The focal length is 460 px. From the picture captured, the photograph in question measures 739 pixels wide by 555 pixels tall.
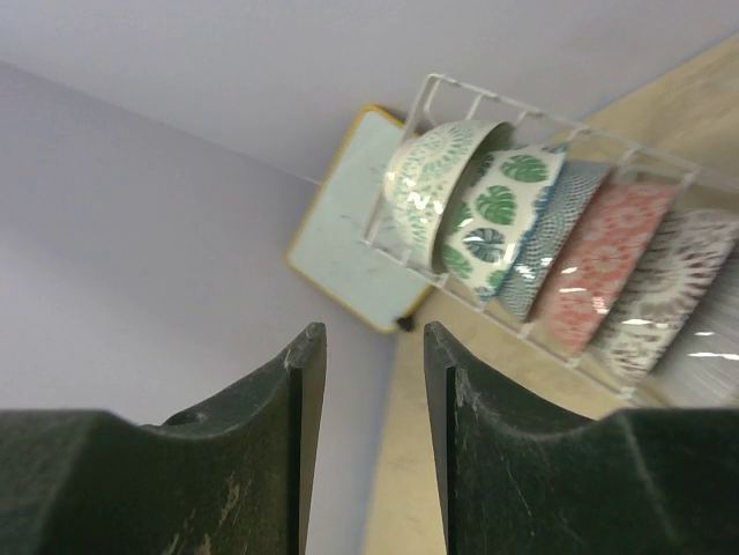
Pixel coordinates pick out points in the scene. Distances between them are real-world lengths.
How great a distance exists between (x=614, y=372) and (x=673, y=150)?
23.6cm

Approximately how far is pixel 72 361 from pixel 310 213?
1.250 ft

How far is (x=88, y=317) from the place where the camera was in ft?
2.023

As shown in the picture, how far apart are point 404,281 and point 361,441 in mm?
276

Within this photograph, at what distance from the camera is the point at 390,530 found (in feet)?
2.048

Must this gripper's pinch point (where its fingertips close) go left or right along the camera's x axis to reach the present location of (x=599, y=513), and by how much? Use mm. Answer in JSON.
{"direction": "right", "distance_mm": 20}

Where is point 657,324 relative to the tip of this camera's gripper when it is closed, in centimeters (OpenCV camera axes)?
(14.1, 0.5, 7.5)

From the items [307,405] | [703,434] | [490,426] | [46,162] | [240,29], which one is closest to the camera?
[703,434]

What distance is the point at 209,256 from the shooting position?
693 mm

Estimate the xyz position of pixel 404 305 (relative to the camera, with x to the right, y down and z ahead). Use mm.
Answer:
(42, 34, 701)

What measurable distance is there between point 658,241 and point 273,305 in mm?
580

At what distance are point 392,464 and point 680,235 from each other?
0.546 metres

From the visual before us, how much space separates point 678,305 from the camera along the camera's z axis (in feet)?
0.715

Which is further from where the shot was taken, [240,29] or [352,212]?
[352,212]

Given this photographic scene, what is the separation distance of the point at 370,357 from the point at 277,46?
1.583ft

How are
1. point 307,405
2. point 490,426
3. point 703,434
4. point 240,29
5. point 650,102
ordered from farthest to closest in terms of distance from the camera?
point 240,29, point 650,102, point 307,405, point 490,426, point 703,434

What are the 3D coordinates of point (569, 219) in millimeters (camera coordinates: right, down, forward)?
(104, -35, 243)

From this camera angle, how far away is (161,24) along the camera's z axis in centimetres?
49.1

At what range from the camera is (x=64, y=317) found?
0.605 meters

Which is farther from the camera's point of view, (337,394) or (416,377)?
(337,394)

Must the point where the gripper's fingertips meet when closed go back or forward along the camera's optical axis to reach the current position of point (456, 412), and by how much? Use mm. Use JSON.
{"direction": "back", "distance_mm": 64}

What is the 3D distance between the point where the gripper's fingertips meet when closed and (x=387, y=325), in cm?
58.5

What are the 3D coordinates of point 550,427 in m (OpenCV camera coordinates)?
(0.026, 0.022, 0.068)

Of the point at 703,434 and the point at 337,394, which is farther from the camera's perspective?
the point at 337,394

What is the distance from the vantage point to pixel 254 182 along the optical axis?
0.737m

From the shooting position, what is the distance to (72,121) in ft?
2.096

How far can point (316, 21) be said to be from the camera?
45.4 cm
